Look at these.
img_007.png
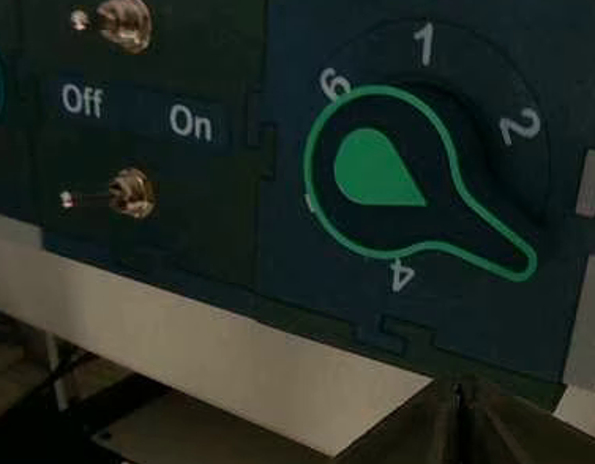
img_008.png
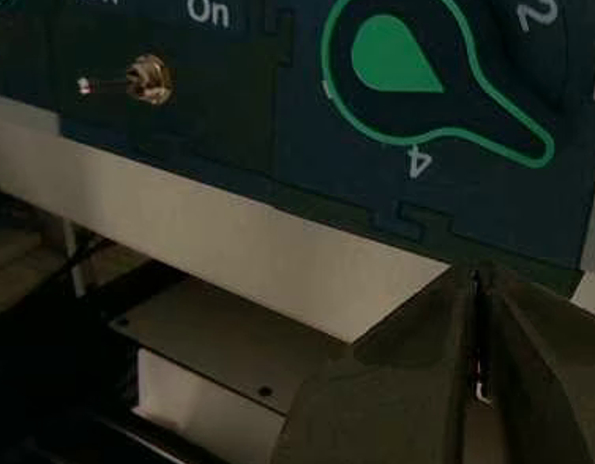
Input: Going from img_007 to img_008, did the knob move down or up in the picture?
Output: Up.
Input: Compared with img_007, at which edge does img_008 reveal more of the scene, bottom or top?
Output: Bottom.
